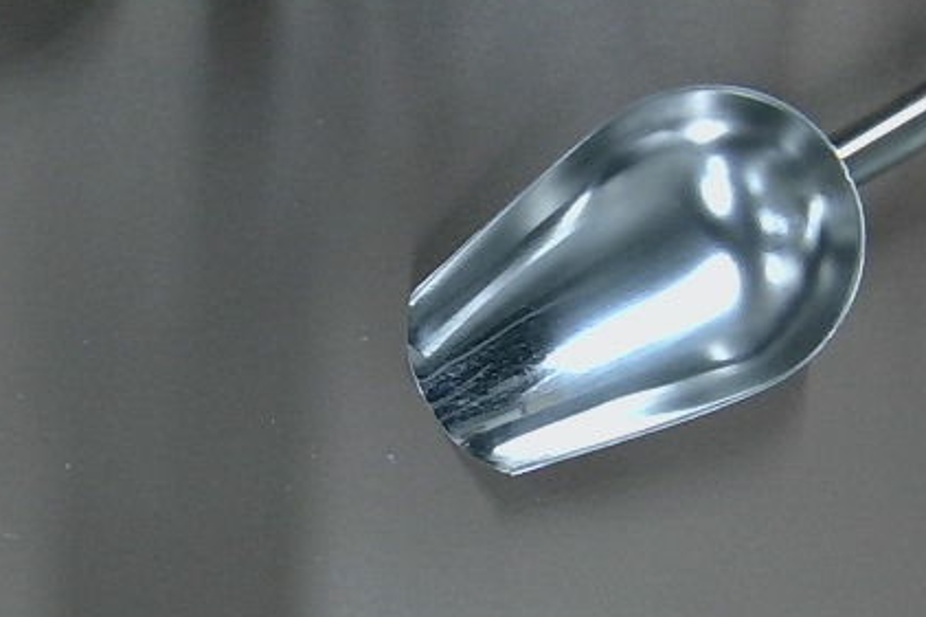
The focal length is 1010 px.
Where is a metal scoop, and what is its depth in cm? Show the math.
Pixel: (641, 282)
Edges: (724, 86), (817, 351)
Span in pixels = sqrt((817 - 724)^2 + (351 - 86)^2) = 281 px
Actual span ≈ 8.8 cm
Distance = focal length * actual span / span in pixels = 1010 * 8.8 / 281 = 31.6 cm
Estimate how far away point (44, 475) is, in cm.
36.2
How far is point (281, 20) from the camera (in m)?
0.36
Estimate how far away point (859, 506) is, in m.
0.35
